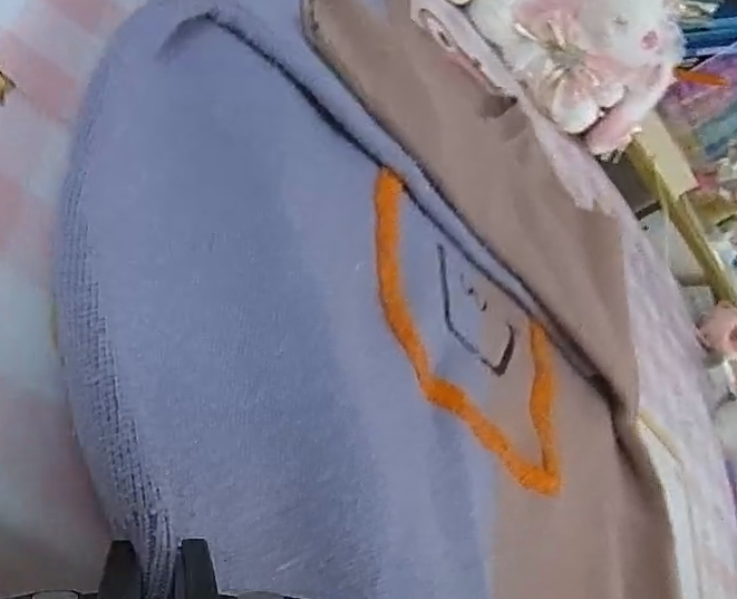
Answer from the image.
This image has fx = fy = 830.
Q: Estimate the camera's range to the spot at pixel (42, 156).
A: 0.21 meters.
Q: So how far is the spot at pixel (42, 156) from the spot at pixel (364, 504)?
A: 0.12 meters.
Q: Farther one, the spot at pixel (164, 65) or the spot at pixel (190, 369)?
A: The spot at pixel (164, 65).
Q: Compute the norm of the vector from the spot at pixel (164, 65) to the spot at pixel (365, 250).
A: 0.08 meters.
Q: From the camera, how far is the spot at pixel (359, 41)?
A: 0.33 meters.
Q: i need the depth for the spot at pixel (364, 504)
A: 0.20 meters.
